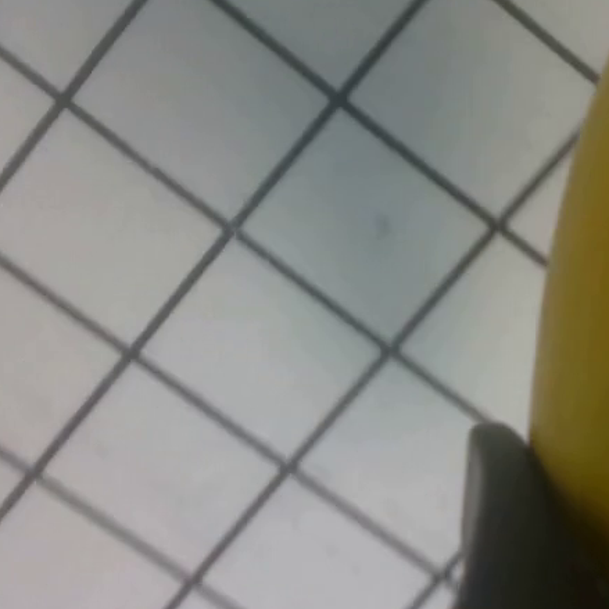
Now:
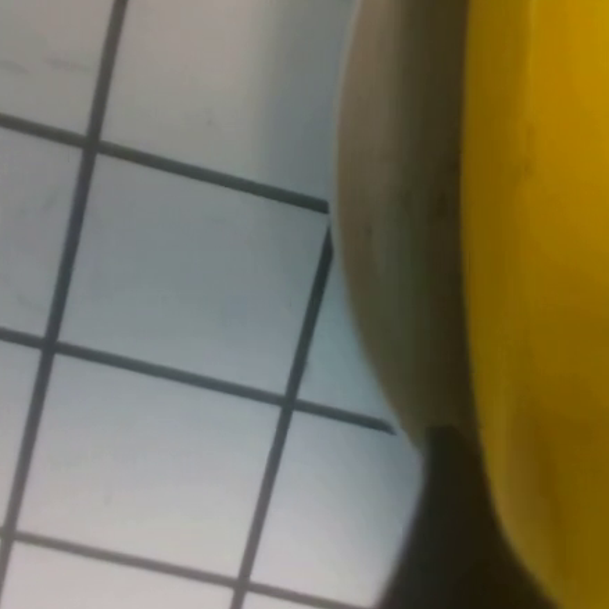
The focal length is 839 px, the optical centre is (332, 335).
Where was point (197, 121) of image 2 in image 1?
out of view
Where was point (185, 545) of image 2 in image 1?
out of view
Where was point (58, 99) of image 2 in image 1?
out of view
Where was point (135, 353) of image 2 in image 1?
out of view
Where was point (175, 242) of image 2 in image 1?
out of view
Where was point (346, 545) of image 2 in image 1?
out of view
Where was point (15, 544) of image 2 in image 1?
out of view
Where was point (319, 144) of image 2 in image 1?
out of view
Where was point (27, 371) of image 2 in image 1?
out of view
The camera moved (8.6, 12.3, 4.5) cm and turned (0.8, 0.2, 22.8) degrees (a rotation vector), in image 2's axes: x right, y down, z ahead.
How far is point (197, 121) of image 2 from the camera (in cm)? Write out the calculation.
Match in image 1: out of view, so can't triangulate
Estimated depth ≈ 16.6 cm
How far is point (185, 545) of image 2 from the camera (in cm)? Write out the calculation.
Match in image 1: out of view, so can't triangulate
Estimated depth ≈ 17.9 cm
